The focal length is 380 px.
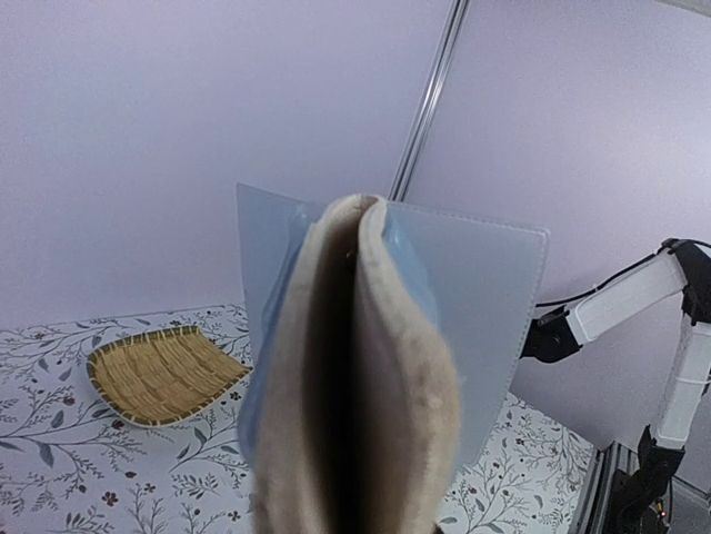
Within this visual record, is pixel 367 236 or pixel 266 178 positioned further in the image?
pixel 266 178

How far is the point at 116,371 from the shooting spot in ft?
1.378

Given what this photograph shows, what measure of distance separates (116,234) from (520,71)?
2.841 ft

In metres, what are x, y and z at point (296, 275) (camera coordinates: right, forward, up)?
(-0.010, 0.068, -0.002)

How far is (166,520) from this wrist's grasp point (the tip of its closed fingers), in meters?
0.328

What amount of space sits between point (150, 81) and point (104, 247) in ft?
0.836

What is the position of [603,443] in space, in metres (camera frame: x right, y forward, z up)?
(0.546, 0.631, -0.394)

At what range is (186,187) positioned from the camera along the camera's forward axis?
0.559 metres

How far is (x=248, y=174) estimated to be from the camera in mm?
633

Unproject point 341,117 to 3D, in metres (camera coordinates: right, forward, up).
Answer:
(-0.022, 0.729, 0.291)

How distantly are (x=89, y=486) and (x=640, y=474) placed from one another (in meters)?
0.731

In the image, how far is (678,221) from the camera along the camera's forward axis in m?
0.537

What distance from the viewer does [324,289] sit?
0.068 m

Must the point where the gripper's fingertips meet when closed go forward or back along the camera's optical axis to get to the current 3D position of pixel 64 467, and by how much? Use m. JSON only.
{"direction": "forward", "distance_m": 0.180}

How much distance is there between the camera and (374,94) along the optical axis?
762 mm

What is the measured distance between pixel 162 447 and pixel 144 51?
51.0 cm

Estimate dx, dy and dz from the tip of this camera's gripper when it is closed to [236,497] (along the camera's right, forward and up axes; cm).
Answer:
(-12.4, 24.3, -19.9)

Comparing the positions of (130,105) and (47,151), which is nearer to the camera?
(47,151)

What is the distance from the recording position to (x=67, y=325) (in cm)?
47.3

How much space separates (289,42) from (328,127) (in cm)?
19.3

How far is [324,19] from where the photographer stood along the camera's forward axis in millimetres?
591

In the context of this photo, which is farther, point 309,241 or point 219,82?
point 219,82

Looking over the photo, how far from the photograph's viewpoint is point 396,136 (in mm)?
872

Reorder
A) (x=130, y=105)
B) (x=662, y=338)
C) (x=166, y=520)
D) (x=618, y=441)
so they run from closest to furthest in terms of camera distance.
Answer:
1. (x=166, y=520)
2. (x=130, y=105)
3. (x=662, y=338)
4. (x=618, y=441)

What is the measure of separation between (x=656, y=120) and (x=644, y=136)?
4.3 centimetres

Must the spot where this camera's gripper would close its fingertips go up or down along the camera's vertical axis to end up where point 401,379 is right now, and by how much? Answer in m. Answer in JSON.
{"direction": "up", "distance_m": 0.034}

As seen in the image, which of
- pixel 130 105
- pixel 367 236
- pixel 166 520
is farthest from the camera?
pixel 130 105
